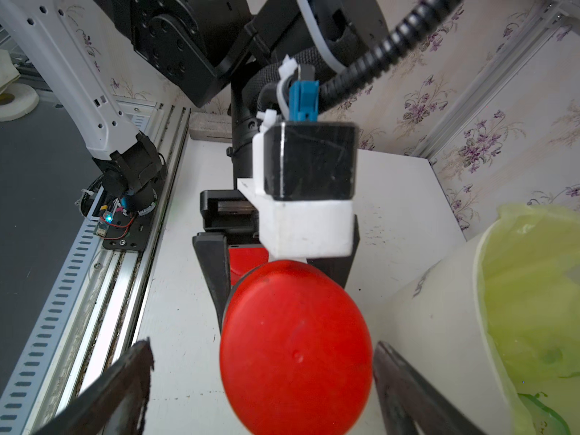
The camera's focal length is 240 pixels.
- left or right of the gripper, the red lid near [297, 353]?
- Right
